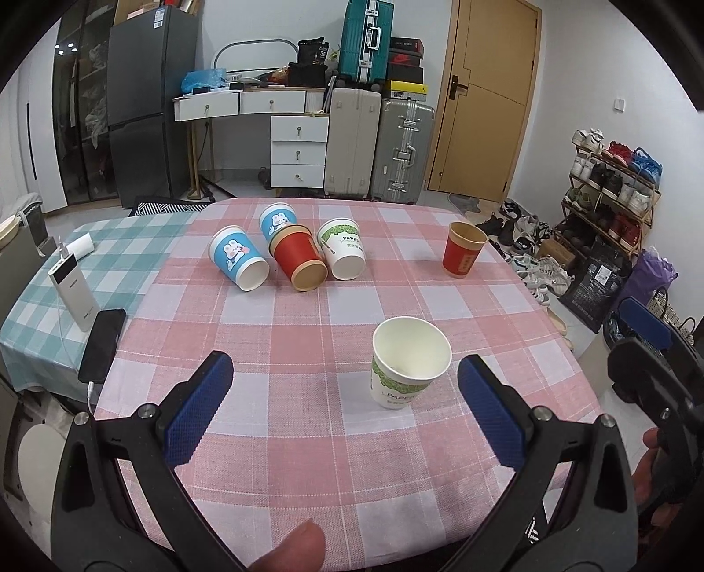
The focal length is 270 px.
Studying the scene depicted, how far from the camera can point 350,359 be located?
0.315 metres

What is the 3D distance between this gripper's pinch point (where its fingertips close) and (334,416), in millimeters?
166

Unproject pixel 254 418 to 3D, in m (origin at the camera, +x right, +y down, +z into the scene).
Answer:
(-0.093, 0.144, 0.240)

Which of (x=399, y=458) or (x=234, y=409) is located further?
(x=234, y=409)

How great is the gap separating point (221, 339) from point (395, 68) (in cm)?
184.3

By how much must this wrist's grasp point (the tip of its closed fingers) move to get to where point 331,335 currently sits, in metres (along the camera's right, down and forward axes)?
(-0.017, 0.039, 0.212)

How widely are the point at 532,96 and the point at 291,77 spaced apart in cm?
233.2

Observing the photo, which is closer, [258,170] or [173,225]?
[173,225]

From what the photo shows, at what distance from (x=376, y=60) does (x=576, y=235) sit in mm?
1784

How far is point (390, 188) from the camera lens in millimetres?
1719

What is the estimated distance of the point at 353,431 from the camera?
0.243 meters

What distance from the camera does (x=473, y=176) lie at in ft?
7.495

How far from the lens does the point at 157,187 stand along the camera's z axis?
4.893 ft

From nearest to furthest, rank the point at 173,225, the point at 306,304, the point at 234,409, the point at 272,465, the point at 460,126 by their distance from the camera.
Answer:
the point at 272,465 < the point at 234,409 < the point at 306,304 < the point at 173,225 < the point at 460,126

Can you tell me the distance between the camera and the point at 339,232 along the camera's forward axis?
1.399 feet

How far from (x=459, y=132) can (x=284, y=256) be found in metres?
2.329

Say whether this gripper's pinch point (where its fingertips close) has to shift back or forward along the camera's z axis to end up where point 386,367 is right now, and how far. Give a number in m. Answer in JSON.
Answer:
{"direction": "forward", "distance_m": 0.086}

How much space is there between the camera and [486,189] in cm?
238.7

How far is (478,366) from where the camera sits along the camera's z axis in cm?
9.8

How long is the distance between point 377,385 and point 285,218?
0.317 meters

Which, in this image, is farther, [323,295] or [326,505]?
[323,295]

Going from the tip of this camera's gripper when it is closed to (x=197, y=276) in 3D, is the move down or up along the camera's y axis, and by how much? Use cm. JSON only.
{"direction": "up", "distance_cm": 3.7}

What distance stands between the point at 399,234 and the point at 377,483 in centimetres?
48.1

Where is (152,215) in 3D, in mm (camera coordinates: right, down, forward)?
(-649, -210, 728)

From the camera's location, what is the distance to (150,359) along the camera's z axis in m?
0.266

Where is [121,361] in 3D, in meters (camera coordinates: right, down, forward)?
(-0.292, 0.109, 0.250)

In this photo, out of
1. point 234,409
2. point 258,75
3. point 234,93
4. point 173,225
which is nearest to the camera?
point 234,409
